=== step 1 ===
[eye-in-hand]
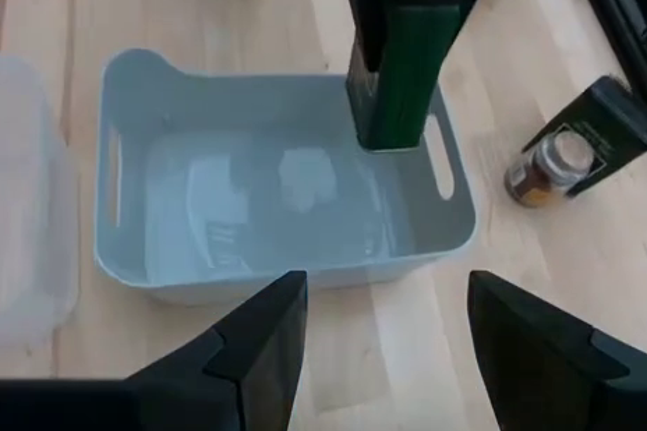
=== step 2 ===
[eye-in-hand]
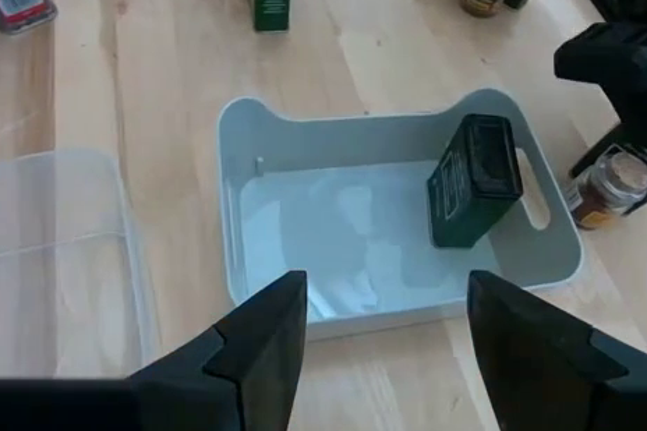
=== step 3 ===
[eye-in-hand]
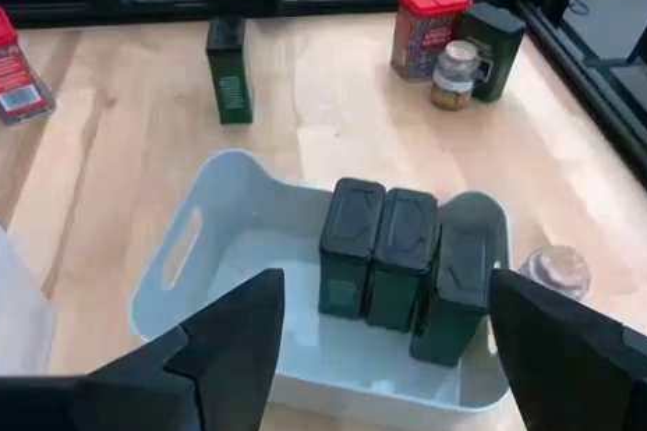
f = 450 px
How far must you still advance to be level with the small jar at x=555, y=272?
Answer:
14.8 centimeters
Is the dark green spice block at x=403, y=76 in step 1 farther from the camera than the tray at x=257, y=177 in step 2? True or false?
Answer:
false
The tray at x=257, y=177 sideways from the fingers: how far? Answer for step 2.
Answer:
7.5 centimeters to the left
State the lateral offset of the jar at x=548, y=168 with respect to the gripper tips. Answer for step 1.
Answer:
13.1 centimeters to the right
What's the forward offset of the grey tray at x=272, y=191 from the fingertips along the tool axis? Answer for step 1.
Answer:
20.6 centimeters
